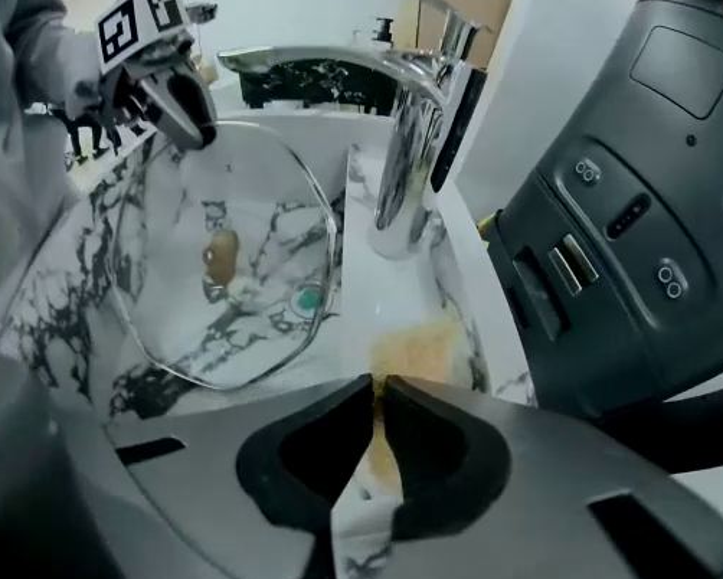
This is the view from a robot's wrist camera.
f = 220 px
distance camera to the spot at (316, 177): 35 centimetres
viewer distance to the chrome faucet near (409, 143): 11 centimetres
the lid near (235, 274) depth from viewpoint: 31 centimetres
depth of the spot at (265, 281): 31 centimetres
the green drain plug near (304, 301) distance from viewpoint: 31 centimetres
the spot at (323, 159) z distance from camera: 32 centimetres
